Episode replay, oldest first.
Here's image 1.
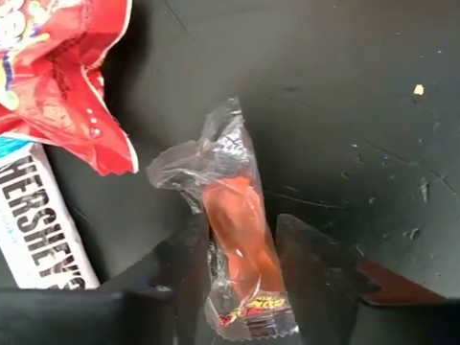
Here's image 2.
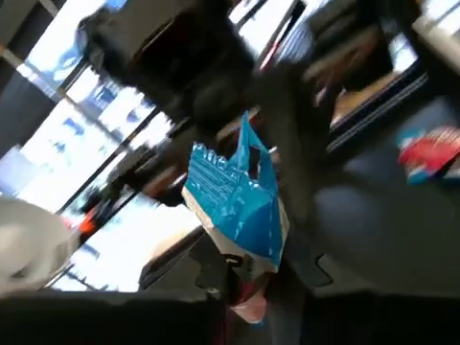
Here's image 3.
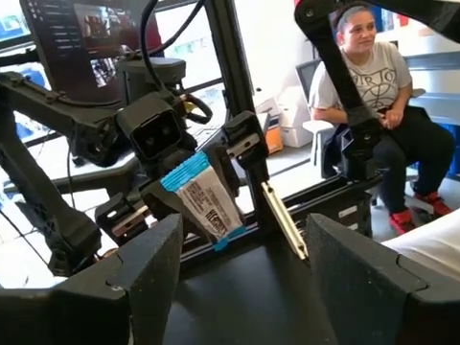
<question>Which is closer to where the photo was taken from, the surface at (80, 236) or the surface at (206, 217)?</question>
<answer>The surface at (206, 217).</answer>
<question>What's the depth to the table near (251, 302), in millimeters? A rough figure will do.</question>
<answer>473 mm.</answer>
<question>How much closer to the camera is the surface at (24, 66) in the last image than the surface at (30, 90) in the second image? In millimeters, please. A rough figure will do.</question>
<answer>1956 mm.</answer>
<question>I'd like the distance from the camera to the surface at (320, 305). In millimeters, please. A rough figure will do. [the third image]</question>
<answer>442 mm.</answer>
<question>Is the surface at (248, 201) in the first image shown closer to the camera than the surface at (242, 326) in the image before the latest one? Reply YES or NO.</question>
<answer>YES.</answer>
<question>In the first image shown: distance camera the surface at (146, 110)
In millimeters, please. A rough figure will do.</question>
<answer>108 mm.</answer>
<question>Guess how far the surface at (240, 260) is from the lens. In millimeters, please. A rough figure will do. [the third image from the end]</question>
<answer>96 mm.</answer>
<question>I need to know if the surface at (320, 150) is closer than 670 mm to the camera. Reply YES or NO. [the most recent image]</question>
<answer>NO.</answer>
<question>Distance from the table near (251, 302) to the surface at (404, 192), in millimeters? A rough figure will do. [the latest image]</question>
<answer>1465 mm.</answer>
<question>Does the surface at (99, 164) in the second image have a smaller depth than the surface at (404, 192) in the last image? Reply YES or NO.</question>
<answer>NO.</answer>
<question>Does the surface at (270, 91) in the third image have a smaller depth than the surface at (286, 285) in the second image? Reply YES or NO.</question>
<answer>NO.</answer>
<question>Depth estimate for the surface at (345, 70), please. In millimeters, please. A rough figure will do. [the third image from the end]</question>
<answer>104 mm.</answer>
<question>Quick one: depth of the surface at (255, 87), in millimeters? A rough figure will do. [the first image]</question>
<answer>106 mm.</answer>
